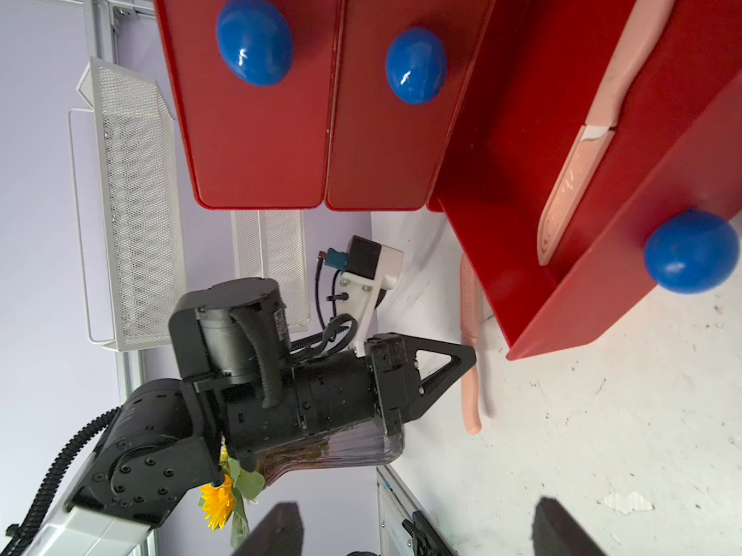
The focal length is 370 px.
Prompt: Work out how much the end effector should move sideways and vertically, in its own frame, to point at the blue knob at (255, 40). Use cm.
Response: Move 6.4 cm to the left and 11.3 cm up.

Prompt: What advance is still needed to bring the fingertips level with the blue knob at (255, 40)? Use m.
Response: Approx. 0.115 m.

